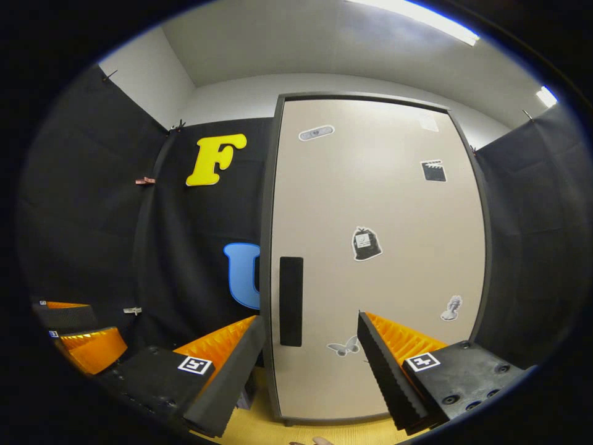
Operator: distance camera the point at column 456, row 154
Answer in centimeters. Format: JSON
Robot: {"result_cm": 24.1}
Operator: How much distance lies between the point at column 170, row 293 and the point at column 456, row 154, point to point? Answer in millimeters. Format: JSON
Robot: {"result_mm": 1046}
